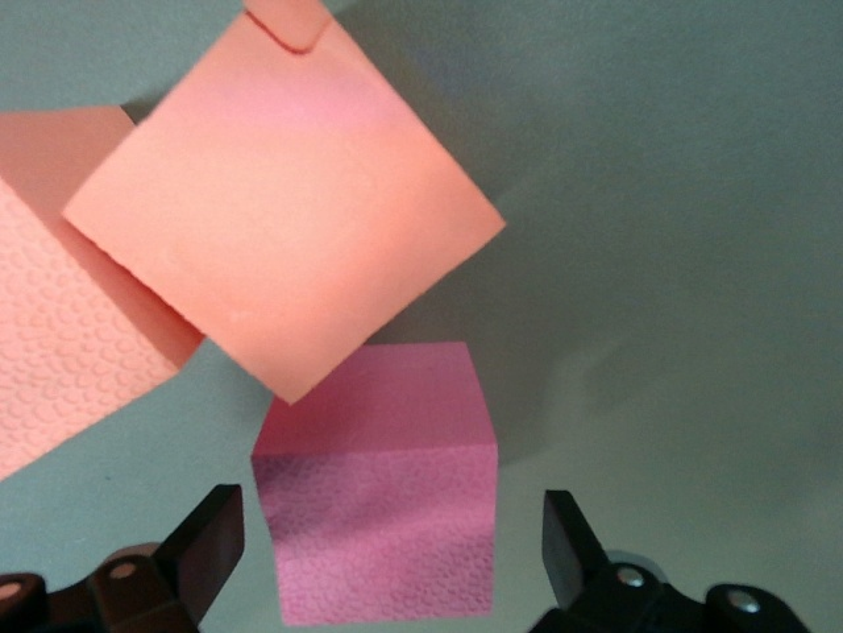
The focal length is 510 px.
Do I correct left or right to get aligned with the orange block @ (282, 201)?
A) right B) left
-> B)
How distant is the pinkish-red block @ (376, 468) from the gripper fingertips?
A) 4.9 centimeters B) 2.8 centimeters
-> A)
